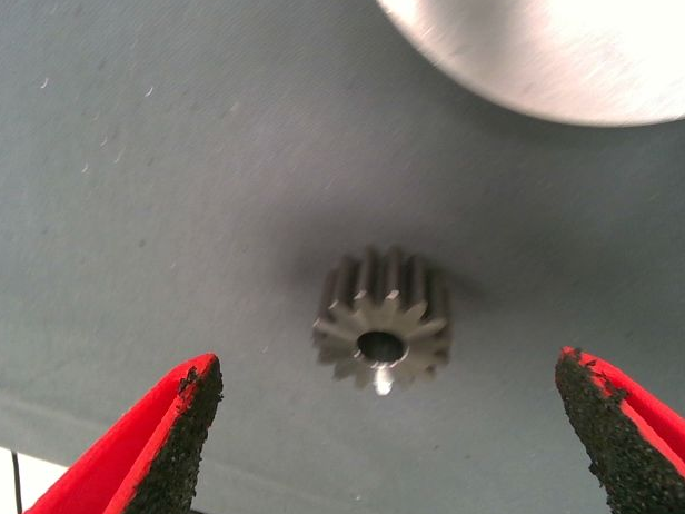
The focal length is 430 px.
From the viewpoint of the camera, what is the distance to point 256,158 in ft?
0.403

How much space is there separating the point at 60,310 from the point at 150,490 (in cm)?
13.4

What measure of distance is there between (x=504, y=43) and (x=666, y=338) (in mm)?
116

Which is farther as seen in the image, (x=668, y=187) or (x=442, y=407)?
(x=442, y=407)

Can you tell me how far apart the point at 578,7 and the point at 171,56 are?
0.315 feet

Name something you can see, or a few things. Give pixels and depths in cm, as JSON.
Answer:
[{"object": "silver plate", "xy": [548, 47], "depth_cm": 9.0}, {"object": "smaller gear", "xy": [381, 325], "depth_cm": 12.1}]

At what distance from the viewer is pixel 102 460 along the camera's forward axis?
67 mm

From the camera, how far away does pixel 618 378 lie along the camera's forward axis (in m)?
0.081

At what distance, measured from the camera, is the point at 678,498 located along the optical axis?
6.1 cm

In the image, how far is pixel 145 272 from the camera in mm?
153

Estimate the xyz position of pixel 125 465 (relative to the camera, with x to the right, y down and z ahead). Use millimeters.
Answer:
(-34, 33, 68)

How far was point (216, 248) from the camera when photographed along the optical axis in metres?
0.143

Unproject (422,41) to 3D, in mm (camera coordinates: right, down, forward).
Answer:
(18, -48, 93)

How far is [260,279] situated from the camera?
148mm

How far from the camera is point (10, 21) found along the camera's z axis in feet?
0.361

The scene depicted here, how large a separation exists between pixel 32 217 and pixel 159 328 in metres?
0.058

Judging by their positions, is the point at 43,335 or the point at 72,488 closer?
the point at 72,488
